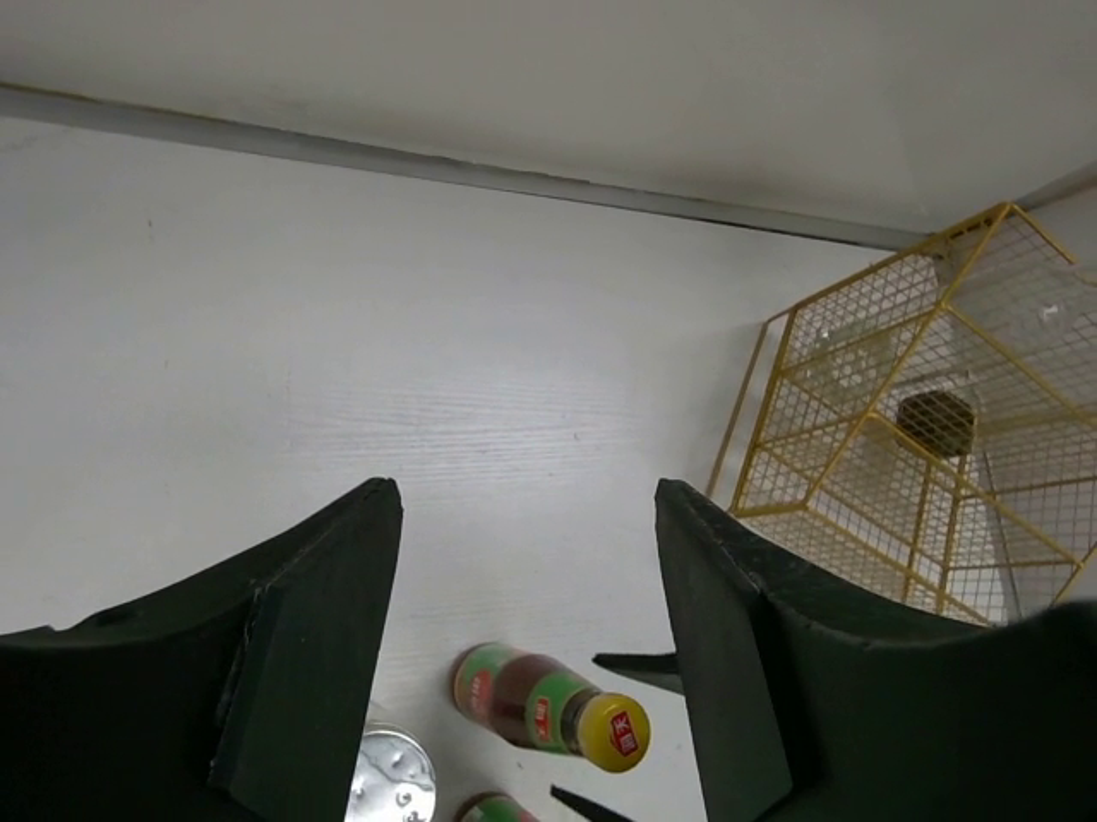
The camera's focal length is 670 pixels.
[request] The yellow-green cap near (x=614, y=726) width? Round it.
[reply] 3 cm
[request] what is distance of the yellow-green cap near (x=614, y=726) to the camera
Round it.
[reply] 30 cm
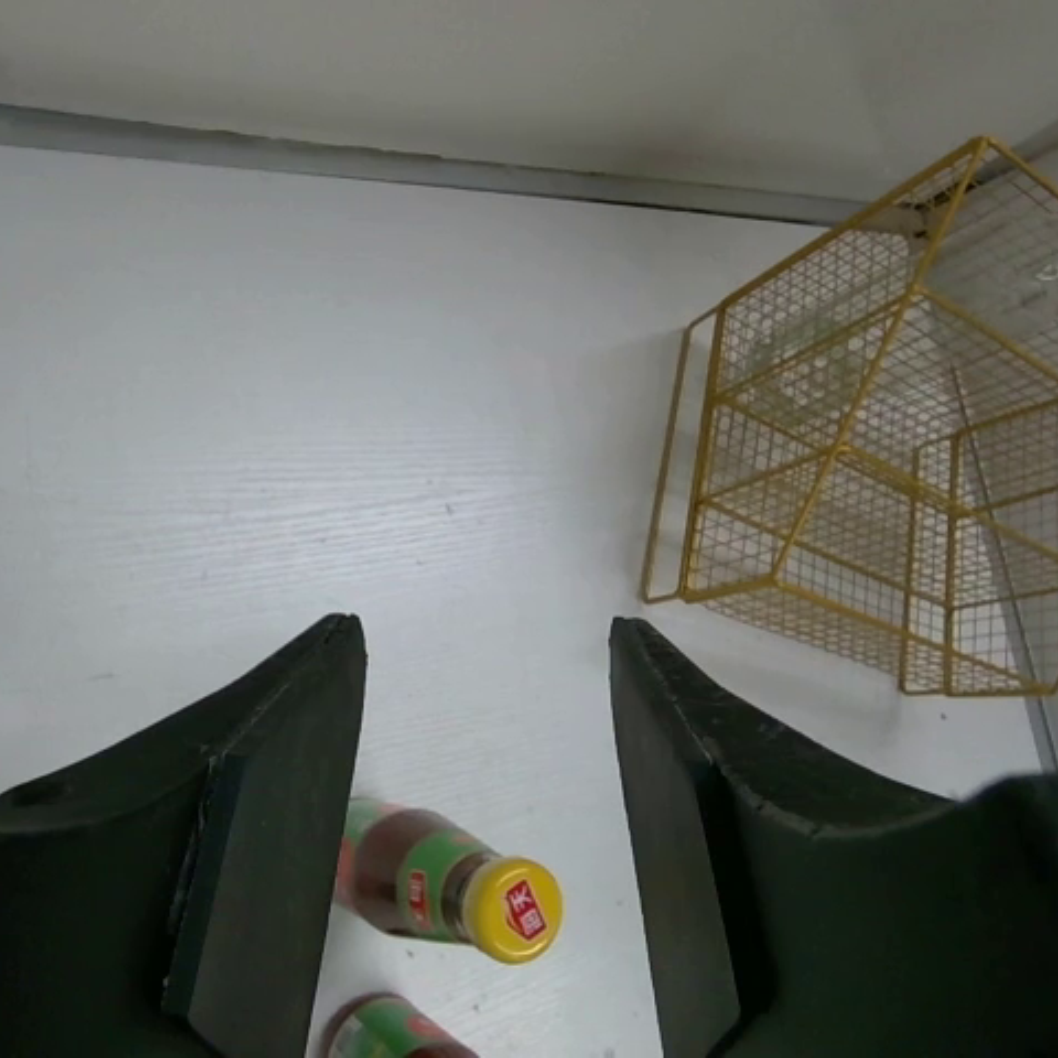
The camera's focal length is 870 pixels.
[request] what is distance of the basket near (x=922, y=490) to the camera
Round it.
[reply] 69 cm
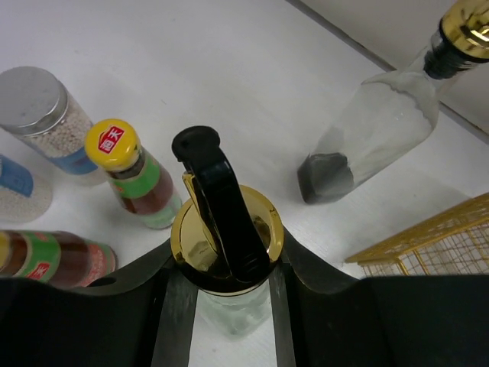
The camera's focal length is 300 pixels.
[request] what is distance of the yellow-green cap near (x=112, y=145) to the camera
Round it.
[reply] 19 cm
